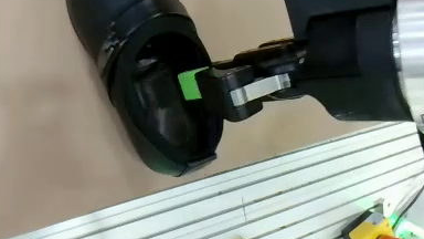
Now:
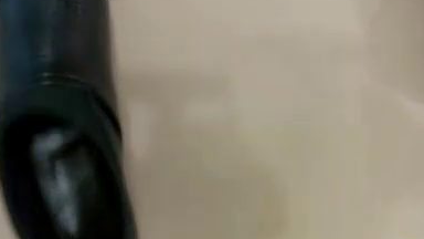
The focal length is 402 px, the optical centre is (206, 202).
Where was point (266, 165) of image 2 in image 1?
hidden
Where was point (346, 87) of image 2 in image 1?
hidden
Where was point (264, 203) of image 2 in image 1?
[266, 101]
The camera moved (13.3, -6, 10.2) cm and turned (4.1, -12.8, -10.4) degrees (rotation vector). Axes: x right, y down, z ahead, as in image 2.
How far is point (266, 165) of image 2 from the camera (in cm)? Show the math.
Match in image 1: hidden, so can't triangulate
Estimated depth ~ 30.6 cm
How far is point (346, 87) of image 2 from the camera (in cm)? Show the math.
Match in image 1: hidden, so can't triangulate
Estimated depth ~ 30.2 cm
